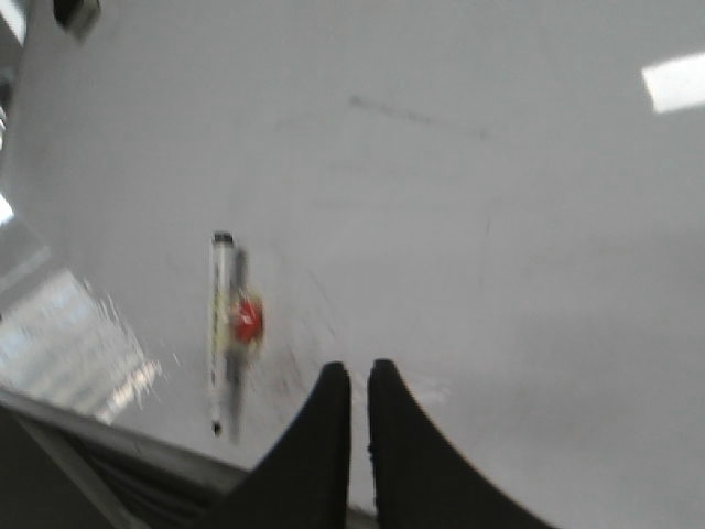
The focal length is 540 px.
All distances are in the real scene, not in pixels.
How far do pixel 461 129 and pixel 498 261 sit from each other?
3.05 inches

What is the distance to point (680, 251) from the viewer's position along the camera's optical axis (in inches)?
8.71

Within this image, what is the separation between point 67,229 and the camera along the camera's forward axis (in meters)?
0.61

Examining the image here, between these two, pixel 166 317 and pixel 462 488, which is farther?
pixel 166 317

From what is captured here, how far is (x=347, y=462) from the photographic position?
10.4cm

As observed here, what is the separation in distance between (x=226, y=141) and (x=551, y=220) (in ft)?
0.91

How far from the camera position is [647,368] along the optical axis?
223mm

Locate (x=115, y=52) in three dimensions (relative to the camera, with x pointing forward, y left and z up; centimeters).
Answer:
(61.7, 27.4, 22.7)

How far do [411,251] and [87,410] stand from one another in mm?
370

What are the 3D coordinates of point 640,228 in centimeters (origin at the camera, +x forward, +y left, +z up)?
(23.2, -12.1, 1.0)

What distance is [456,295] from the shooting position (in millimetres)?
281

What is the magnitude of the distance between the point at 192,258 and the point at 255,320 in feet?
0.34

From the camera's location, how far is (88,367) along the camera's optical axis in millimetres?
516

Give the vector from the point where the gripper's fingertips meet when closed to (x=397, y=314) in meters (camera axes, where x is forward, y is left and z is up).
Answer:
(0.185, -0.022, -0.003)

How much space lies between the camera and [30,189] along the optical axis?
0.71 m

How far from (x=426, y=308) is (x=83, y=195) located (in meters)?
0.47

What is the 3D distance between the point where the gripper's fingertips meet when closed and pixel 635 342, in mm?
160

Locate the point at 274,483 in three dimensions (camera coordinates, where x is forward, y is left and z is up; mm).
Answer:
(75, 11, -32)

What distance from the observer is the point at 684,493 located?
0.686ft

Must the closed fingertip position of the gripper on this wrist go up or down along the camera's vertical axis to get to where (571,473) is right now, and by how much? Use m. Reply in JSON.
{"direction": "down", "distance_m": 0.063}

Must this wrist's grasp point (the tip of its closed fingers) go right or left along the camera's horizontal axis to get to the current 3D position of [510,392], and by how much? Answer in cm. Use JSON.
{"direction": "right", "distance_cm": 7.2}

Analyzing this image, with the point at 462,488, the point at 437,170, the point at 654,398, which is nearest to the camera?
the point at 462,488

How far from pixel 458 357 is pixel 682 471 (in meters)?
0.10

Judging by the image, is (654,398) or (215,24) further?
(215,24)

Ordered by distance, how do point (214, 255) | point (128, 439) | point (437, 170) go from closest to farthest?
point (437, 170) < point (214, 255) < point (128, 439)

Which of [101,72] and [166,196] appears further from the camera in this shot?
[101,72]

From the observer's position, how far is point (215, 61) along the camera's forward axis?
46.9 cm
